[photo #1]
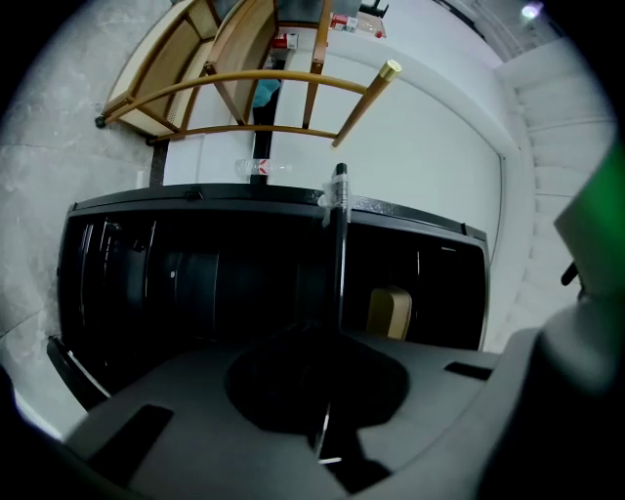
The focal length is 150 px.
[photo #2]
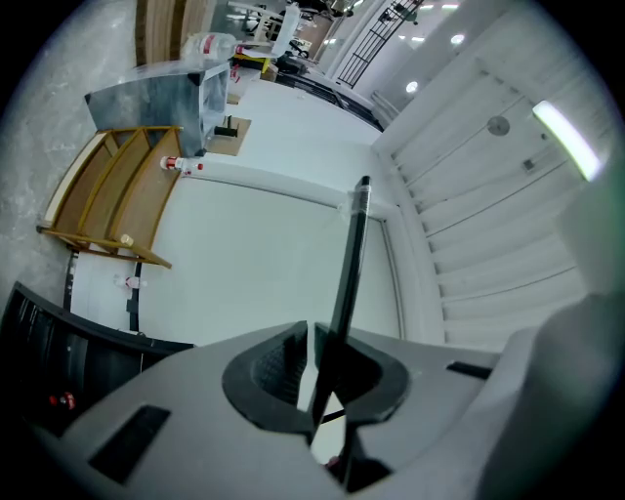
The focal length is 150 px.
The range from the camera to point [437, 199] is 1.332 metres.
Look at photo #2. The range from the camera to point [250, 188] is 1.061 metres.
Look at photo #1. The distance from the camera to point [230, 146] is 0.499 metres.
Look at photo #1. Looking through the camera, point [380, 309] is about 0.308 metres away.
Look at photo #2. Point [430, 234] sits 1.405 metres from the camera.
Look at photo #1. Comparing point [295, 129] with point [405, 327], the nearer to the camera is point [405, 327].
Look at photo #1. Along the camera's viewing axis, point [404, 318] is 0.278 metres out.
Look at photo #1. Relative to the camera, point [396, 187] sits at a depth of 0.691 metres.
